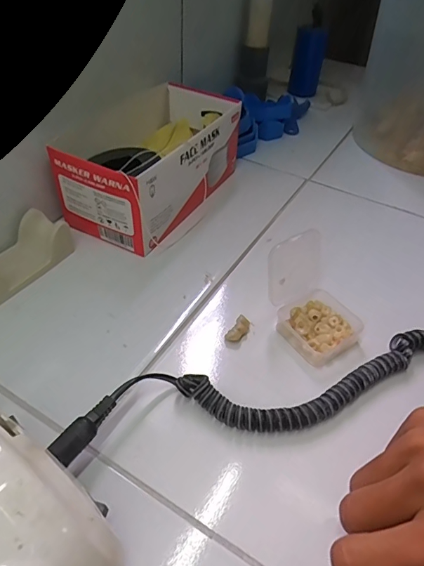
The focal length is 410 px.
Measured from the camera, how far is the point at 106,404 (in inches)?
9.89

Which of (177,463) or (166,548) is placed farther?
(177,463)

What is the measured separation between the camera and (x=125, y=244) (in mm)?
392

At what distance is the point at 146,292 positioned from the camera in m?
0.364

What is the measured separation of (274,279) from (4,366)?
215mm

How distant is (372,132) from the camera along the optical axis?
1.902ft

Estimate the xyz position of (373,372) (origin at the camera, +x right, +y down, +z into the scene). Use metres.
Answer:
(0.117, 0.065, 0.294)

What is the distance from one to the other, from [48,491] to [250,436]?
13.1cm

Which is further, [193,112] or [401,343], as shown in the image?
[193,112]

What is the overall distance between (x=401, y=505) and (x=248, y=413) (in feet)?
0.340

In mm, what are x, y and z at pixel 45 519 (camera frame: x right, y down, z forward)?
(-71, 100, 173)

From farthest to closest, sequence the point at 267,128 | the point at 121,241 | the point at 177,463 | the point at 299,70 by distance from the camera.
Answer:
1. the point at 299,70
2. the point at 267,128
3. the point at 121,241
4. the point at 177,463

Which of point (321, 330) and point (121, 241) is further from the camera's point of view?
point (121, 241)

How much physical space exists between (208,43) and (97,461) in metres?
0.606

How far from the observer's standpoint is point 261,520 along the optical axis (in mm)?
237

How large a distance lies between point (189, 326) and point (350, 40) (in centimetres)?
79.3

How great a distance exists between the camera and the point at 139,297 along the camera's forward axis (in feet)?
1.177

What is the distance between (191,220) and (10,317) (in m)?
0.201

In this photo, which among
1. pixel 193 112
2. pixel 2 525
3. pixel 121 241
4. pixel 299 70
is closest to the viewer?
pixel 2 525

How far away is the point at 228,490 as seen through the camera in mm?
246

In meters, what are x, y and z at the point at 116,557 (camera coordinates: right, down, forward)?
(-0.047, 0.133, 0.197)

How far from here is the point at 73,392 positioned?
0.289m

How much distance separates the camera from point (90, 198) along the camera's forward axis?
369 millimetres
